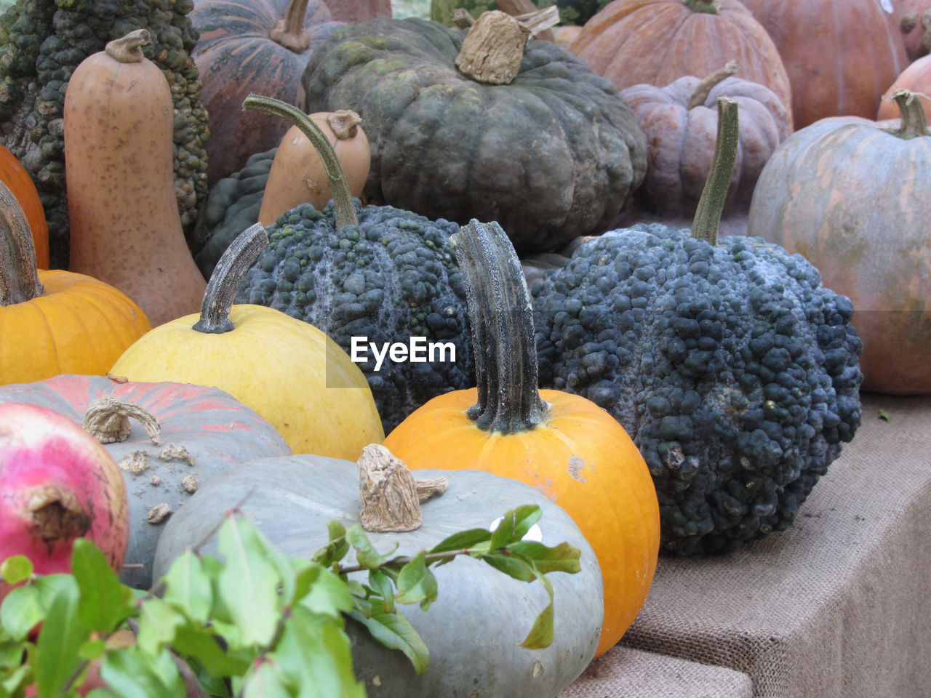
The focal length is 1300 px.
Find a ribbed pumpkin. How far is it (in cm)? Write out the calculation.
Location: (537, 432)
Opposite edges: (455, 235), (641, 604)
Apparent size = sqrt((641 - 455)**2 + (604 - 235)**2) = 413 px
Real size ~ 29.9 cm
Distance from the camera = focal length * real size / apparent size = 1300 * 29.9 / 413 = 94.1 cm
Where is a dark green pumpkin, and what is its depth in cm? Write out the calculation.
Location: (483, 132)
Opposite edges: (308, 65), (634, 188)
Apparent size = sqrt((634 - 308)**2 + (188 - 65)**2) = 348 px
Real size ~ 35.5 cm
Distance from the camera = focal length * real size / apparent size = 1300 * 35.5 / 348 = 132.6 cm
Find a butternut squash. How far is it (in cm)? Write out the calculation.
Location: (126, 182)
Opposite edges: (106, 46), (153, 325)
Apparent size = sqrt((153 - 106)**2 + (325 - 46)**2) = 283 px
Real size ~ 25.9 cm
Distance from the camera = focal length * real size / apparent size = 1300 * 25.9 / 283 = 119.0 cm
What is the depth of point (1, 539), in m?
0.650
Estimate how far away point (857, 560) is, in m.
1.050
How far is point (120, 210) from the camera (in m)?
1.199
